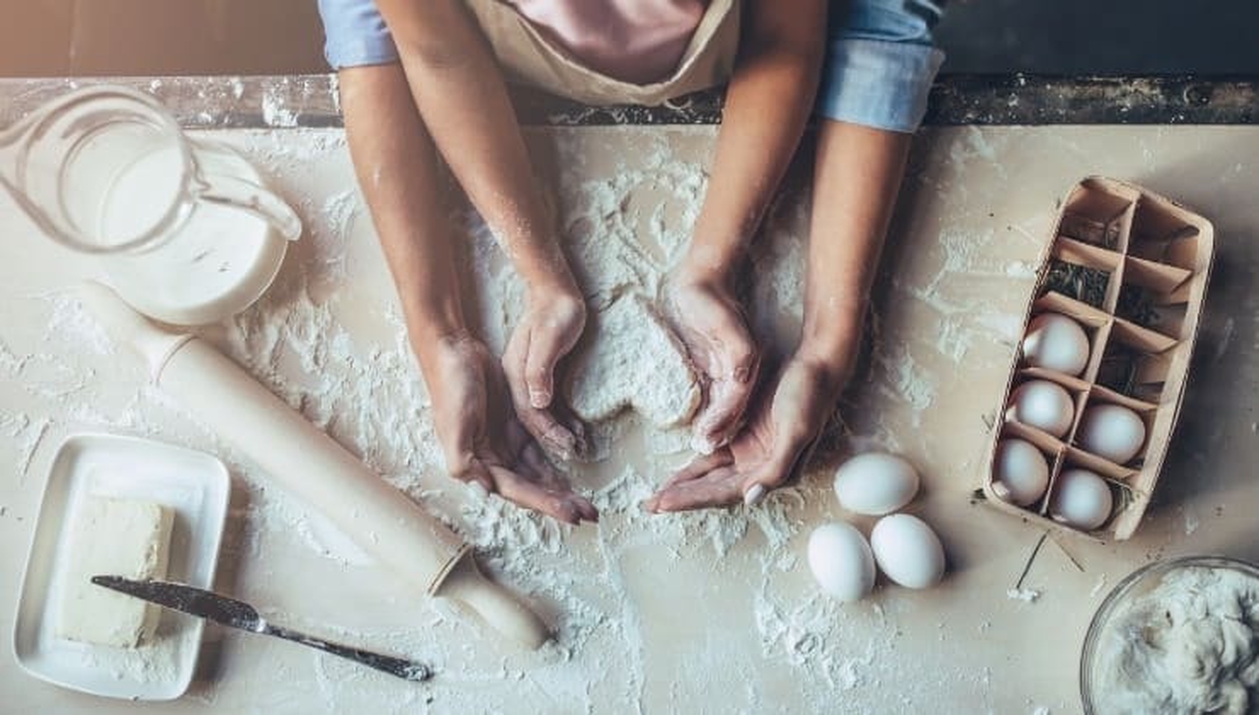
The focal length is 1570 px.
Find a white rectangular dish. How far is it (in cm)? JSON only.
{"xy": [187, 564], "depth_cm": 104.4}
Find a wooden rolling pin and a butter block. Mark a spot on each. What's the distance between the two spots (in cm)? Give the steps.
Wooden rolling pin: at (312, 465), depth ≈ 102.6 cm
Butter block: at (113, 555), depth ≈ 102.8 cm
Gap in the image plane ≈ 14.3 cm
Depth gap = 102.8 - 102.6 = 0.2 cm
Straight-line distance = √(gap in the image plane² + depth gap²) = √(14.3² + 0.2²) = 14.3 cm
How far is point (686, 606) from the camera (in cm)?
104.5
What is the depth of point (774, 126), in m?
1.032
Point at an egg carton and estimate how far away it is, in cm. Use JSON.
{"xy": [1125, 327], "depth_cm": 100.8}
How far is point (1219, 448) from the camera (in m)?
1.051
